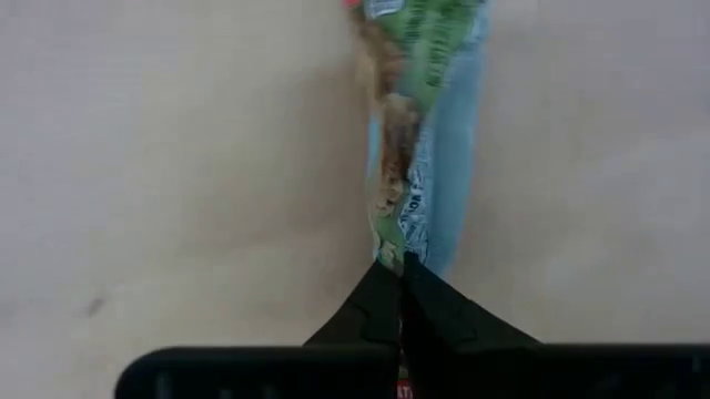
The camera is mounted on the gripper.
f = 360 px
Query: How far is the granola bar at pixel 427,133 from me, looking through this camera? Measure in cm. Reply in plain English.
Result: From where the picture was taken, the granola bar at pixel 427,133 is about 10.3 cm away.
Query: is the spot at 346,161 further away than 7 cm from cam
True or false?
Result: True
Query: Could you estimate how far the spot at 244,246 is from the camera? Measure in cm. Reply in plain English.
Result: The depth of the spot at 244,246 is 11.8 cm.
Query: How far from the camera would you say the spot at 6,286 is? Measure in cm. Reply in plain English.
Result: The range from the camera to the spot at 6,286 is 11.5 cm.
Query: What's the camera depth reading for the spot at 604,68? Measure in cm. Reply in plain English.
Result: Seen from the camera, the spot at 604,68 lies at a depth of 11.2 cm.
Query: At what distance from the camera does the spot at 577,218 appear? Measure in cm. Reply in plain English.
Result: The photo places the spot at 577,218 at a depth of 12.4 cm.
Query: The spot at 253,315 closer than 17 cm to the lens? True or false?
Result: True
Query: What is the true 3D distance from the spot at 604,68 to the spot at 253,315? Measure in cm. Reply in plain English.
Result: The actual distance between the spot at 604,68 and the spot at 253,315 is close to 14.0 cm.
